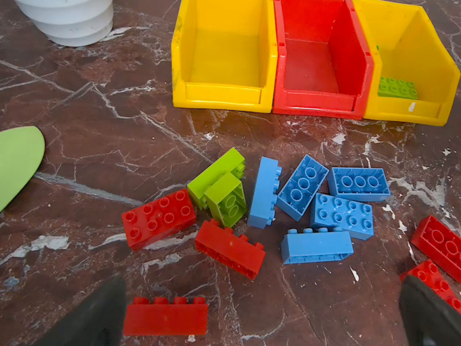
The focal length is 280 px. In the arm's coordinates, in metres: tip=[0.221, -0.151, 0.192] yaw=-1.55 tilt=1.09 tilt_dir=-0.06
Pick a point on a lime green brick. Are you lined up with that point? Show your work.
Lime green brick: at (395, 88)
Going straight down, the gripper lands at: (225, 327)
Gap right in the picture ≈ 0.226 m
Gap up in the picture ≈ 0.271 m
Picture right, in the arm's axes = (cos(yaw), sin(yaw)) = (cos(-1.55), sin(-1.55)) = (0.021, -1.000)
Picture up, in the arm's axes = (-sin(yaw), cos(yaw)) = (1.000, 0.021)
Move = gap right × picture right + gap up × picture up = 0.226 × (0.021, -1.000) + 0.271 × (1.000, 0.021) = (0.276, -0.220) m
New position = tip + move = (0.221, -0.151) + (0.276, -0.220) = (0.497, -0.371) m
Length of the move = √(0.276² + (-0.220)²) = 0.353 m
Lined up (within 0.02 m)? 0.353 ≥ 0.02, so no
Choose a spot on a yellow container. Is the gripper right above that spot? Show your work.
Yellow container: at (226, 28)
Going straight down, the gripper lands at: (225, 327)
Gap right in the picture ≈ -0.026 m
Gap up in the picture ≈ 0.378 m
Picture right, in the arm's axes = (cos(yaw), sin(yaw)) = (cos(-1.55), sin(-1.55)) = (0.021, -1.000)
Picture up, in the arm's axes = (-sin(yaw), cos(yaw)) = (1.000, 0.021)
Move = gap right × picture right + gap up × picture up = -0.026 × (0.021, -1.000) + 0.378 × (1.000, 0.021) = (0.377, 0.034) m
New position = tip + move = (0.221, -0.151) + (0.377, 0.034) = (0.598, -0.117) m
Length of the move = √(0.377² + 0.034²) = 0.379 m
Lined up (within 0.02 m)? 0.379 ≥ 0.02, so no
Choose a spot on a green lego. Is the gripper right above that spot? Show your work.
Green lego: at (231, 160)
Going straight down, the gripper lands at: (225, 327)
Gap right in the picture ≈ -0.005 m (as if seen from straight overhead; perspective puts the point's pixel right of the landing spot)
Gap up in the picture ≈ 0.140 m
Picture right, in the arm's axes = (cos(yaw), sin(yaw)) = (cos(-1.55), sin(-1.55)) = (0.021, -1.000)
Picture up, in the arm's axes = (-sin(yaw), cos(yaw)) = (1.000, 0.021)
Move = gap right × picture right + gap up × picture up = -0.005 × (0.021, -1.000) + 0.140 × (1.000, 0.021) = (0.140, 0.008) m
New position = tip + move = (0.221, -0.151) + (0.140, 0.008) = (0.361, -0.143) m
Length of the move = √(0.140² + 0.008²) = 0.140 m
Lined up (within 0.02 m)? 0.140 ≥ 0.02, so no
